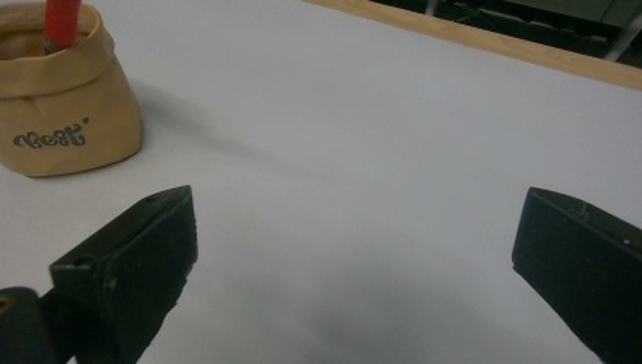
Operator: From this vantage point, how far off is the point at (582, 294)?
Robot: Its depth is about 0.070 meters.
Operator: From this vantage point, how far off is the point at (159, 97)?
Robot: Its depth is about 0.264 meters.
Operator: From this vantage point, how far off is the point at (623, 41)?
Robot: Its depth is about 1.274 meters.
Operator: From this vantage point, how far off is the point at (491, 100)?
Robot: Its depth is about 0.282 meters.
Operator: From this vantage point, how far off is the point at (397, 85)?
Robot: Its depth is about 0.290 meters.
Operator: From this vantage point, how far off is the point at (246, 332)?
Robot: Its depth is about 0.156 meters.
